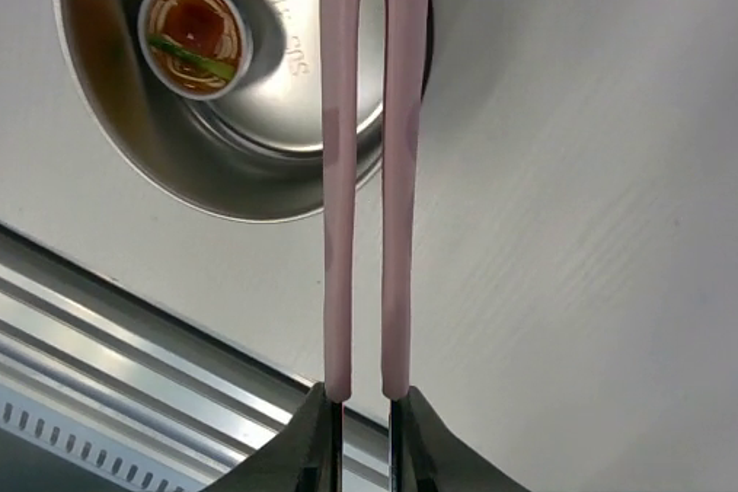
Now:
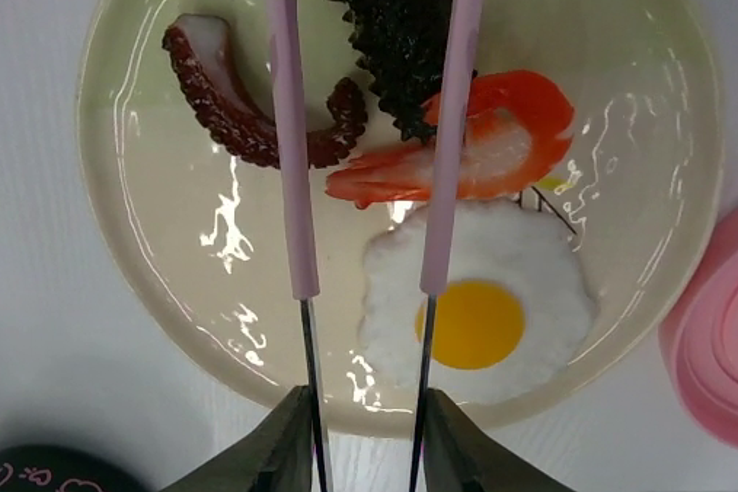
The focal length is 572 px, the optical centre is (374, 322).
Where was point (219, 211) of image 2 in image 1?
out of view
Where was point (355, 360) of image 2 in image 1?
out of view
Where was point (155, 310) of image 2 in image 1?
out of view
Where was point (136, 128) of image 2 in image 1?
out of view
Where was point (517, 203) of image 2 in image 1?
out of view
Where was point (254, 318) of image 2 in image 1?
out of view
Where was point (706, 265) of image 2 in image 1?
out of view
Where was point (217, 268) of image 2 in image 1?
out of view
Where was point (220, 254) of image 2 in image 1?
out of view
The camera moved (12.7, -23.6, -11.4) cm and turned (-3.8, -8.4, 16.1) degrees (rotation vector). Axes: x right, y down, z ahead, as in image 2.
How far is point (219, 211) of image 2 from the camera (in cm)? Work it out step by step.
In image 1: out of view, so can't triangulate
Depth ≈ 20.5 cm
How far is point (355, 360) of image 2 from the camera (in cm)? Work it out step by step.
In image 1: out of view, so can't triangulate
Depth ≈ 23.8 cm
